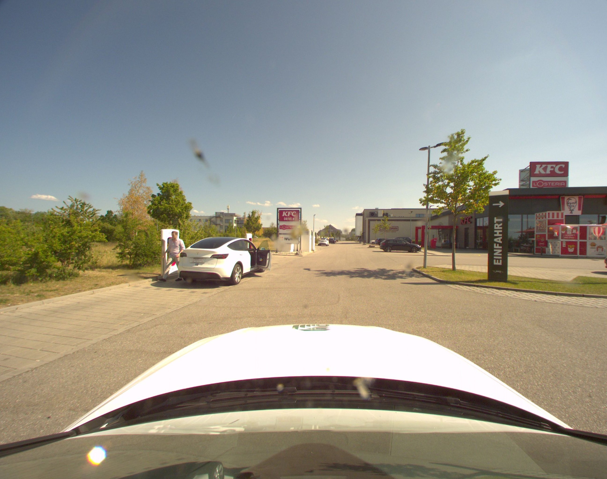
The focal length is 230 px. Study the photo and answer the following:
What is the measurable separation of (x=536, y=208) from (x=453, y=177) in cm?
2368

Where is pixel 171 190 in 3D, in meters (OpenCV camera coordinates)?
(-9.95, -3.40, 16.58)

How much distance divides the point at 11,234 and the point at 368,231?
58.8 meters

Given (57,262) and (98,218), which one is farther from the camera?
(98,218)

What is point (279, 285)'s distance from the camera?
758cm

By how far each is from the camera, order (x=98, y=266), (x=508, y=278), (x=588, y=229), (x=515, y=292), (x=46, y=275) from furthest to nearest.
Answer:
(x=588, y=229)
(x=98, y=266)
(x=508, y=278)
(x=46, y=275)
(x=515, y=292)

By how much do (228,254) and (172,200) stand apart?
11.7m

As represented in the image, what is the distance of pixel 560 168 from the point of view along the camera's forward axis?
169 feet

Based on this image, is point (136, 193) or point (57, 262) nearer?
point (57, 262)

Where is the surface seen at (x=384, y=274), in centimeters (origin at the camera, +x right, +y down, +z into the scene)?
(318, 152, 947)

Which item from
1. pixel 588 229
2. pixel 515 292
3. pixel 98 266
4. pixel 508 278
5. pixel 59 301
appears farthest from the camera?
pixel 588 229

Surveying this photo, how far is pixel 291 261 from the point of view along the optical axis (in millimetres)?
15301

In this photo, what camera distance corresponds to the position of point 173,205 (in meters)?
16.2

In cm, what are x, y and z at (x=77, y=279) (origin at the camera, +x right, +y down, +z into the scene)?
(-743, 132, 733)

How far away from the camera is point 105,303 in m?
5.35

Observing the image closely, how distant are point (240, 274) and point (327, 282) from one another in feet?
10.1

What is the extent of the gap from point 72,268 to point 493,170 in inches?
609

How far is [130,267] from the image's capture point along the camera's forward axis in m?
9.71

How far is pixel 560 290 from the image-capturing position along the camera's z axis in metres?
6.50

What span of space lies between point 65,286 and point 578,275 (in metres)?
17.9

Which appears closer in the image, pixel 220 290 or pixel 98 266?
pixel 220 290

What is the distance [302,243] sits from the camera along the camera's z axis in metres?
24.7

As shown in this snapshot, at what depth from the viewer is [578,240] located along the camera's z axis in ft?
58.8
